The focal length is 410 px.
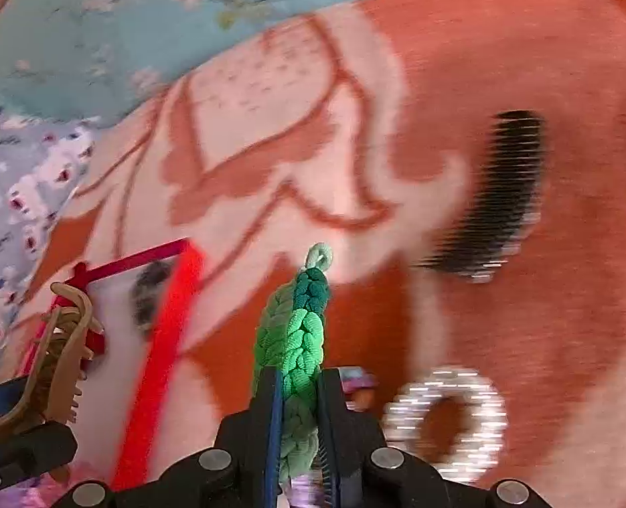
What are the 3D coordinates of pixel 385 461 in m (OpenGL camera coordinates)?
(0.015, -0.043, -0.077)

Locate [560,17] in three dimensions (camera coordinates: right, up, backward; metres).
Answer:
(0.222, 0.212, -0.274)

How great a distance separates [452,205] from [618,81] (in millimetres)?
161

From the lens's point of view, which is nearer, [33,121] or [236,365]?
[236,365]

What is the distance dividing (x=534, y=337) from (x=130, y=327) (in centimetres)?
31.2

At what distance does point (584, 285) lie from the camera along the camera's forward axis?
0.558ft

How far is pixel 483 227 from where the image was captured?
0.226 meters

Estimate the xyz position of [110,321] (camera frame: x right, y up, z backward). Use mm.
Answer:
(-192, -63, -356)

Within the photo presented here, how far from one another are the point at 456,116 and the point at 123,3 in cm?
44.0

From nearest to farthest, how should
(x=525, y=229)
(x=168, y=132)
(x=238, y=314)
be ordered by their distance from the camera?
(x=525, y=229), (x=238, y=314), (x=168, y=132)

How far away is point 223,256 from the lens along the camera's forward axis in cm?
34.0

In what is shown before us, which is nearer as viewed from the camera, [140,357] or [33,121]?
[140,357]

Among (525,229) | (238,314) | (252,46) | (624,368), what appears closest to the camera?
(624,368)

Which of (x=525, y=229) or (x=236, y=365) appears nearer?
(x=525, y=229)

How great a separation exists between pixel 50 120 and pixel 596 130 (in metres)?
0.766

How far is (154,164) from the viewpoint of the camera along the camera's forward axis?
18.96 inches

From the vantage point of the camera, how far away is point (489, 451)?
14.8cm

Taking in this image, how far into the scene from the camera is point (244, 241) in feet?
1.104

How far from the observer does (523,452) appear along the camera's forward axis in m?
0.142

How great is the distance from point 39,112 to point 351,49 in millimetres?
584

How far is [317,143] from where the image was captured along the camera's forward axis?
363mm

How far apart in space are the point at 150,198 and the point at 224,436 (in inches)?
16.25

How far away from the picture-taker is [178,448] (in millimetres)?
239
